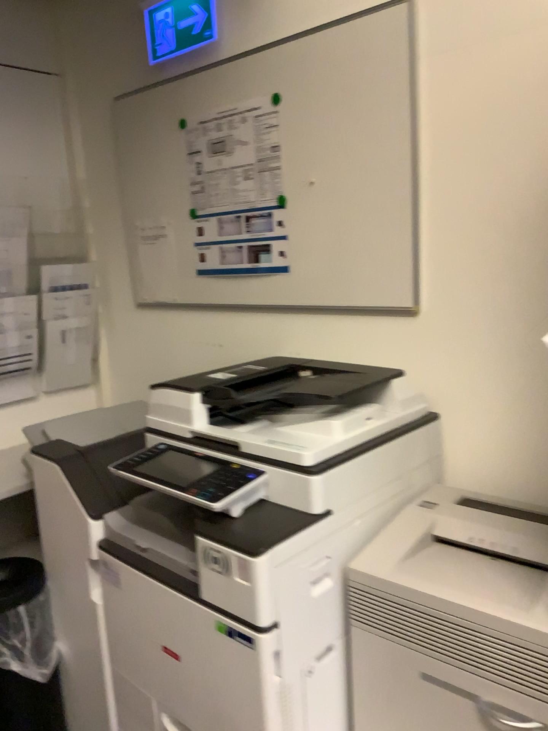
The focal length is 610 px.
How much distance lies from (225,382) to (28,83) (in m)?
1.53

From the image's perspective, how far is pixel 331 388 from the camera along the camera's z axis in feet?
4.88

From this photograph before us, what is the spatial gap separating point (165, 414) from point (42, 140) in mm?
1426

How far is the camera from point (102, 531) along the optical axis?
1.52 meters

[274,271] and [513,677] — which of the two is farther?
[274,271]

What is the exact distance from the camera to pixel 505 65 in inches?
52.4

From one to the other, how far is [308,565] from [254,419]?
433 millimetres

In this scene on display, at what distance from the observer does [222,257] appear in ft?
6.49

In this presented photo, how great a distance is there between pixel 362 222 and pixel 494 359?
493 millimetres

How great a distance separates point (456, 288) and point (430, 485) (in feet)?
1.62

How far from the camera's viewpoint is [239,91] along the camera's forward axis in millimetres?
1816

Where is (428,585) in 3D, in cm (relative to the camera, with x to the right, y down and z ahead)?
(29, 43, 114)

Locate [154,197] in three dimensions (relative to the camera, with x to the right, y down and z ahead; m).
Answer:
(-0.42, -0.56, 2.15)

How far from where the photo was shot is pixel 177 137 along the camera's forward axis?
2020 mm

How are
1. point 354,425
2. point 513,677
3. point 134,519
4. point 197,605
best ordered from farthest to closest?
point 134,519, point 354,425, point 197,605, point 513,677

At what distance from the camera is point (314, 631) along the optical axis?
1.26m

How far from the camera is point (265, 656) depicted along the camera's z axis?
1.14 metres

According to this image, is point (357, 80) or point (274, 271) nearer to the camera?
point (357, 80)

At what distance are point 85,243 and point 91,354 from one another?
1.48 feet

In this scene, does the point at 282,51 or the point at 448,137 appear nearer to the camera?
the point at 448,137

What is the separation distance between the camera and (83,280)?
244cm

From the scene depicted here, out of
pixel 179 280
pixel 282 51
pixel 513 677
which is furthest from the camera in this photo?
pixel 179 280

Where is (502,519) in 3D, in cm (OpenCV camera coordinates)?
(50, 35, 132)
